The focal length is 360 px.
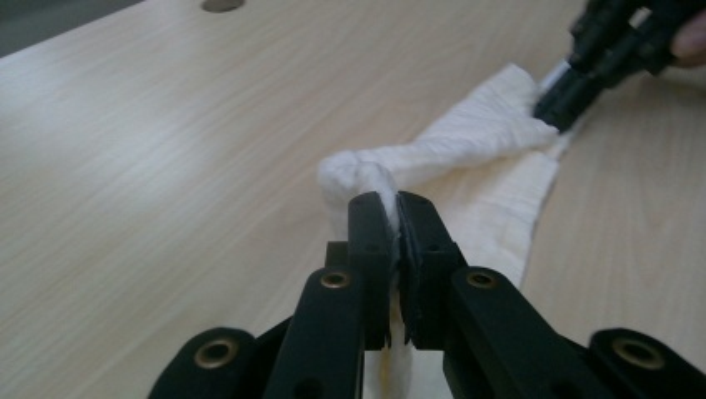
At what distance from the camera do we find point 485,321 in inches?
2.21

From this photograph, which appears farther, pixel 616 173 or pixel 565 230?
pixel 616 173

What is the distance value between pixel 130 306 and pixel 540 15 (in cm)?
44.3

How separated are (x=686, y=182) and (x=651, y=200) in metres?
0.033

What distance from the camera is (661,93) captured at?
28.6 cm

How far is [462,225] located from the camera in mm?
206

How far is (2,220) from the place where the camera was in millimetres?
216

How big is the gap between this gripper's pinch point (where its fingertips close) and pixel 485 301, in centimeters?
5.5

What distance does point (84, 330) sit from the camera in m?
0.174

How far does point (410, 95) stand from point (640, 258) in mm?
185

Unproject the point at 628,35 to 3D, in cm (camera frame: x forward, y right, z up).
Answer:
(22.2, 17.0, 10.2)

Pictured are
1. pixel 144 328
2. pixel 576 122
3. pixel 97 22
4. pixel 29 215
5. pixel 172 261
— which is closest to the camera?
pixel 144 328

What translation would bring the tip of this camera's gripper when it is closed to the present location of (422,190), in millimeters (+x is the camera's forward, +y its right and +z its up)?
(108, 33, 13)

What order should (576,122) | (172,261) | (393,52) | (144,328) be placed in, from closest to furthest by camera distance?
(144,328)
(172,261)
(576,122)
(393,52)

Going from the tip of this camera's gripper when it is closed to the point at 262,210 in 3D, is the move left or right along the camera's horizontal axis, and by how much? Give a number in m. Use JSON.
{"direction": "left", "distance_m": 0.064}

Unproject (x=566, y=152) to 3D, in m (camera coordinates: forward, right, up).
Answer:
(0.245, 0.146, 0.033)

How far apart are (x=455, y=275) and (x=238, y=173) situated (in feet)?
0.645

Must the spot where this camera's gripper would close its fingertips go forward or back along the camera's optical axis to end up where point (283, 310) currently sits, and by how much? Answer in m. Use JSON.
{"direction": "forward", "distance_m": 0.064}

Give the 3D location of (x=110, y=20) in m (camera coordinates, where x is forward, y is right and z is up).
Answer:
(0.379, -0.257, 0.190)

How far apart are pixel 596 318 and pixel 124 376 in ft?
0.727

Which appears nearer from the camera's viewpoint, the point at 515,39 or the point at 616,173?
the point at 616,173

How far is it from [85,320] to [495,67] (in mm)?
340

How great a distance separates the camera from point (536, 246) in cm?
19.8

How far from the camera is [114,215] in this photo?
218 millimetres

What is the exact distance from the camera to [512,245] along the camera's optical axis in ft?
0.647

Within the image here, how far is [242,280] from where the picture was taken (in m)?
0.189

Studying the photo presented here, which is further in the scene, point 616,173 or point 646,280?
point 616,173
